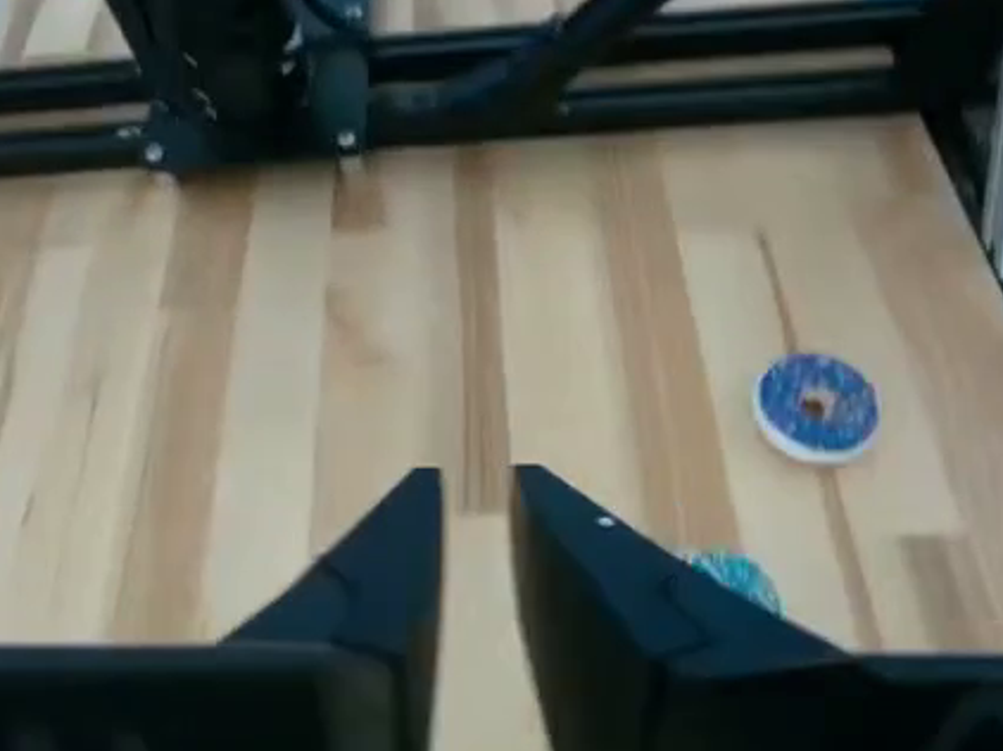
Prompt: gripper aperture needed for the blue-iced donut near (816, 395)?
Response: 1.9in.

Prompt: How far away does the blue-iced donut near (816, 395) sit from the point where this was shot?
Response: 12.5in.

